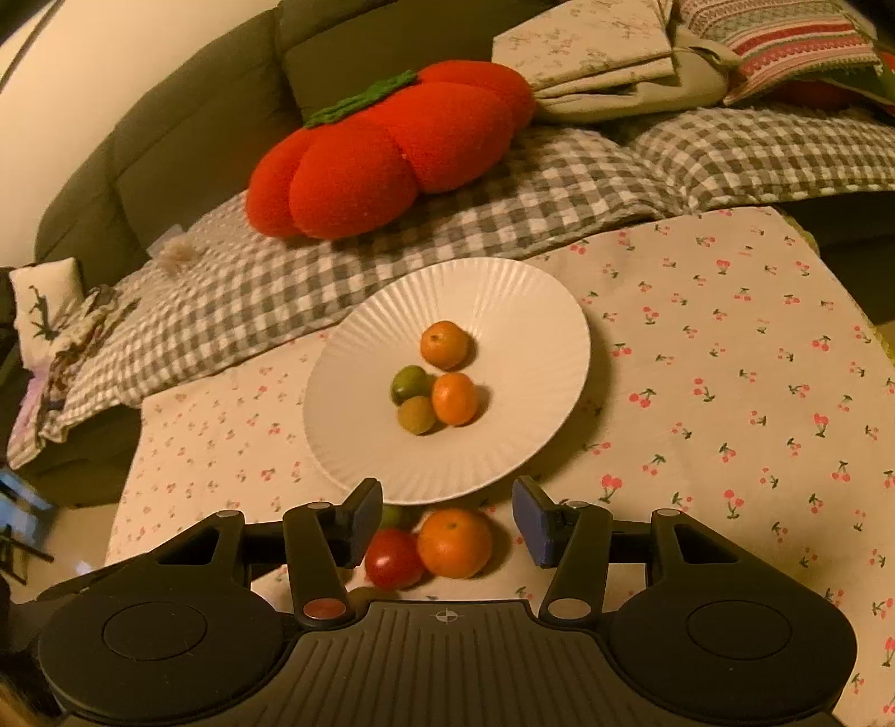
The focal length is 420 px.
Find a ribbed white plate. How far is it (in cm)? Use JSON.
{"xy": [504, 291], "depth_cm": 31.3}
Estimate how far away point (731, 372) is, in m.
0.234
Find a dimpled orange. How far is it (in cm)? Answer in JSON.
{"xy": [455, 543], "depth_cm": 21.0}
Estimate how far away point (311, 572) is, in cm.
6.7
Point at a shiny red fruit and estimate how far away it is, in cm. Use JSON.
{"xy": [393, 557], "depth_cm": 22.3}
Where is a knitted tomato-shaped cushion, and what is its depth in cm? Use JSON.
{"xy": [386, 151], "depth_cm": 32.8}
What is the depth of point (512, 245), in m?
0.357
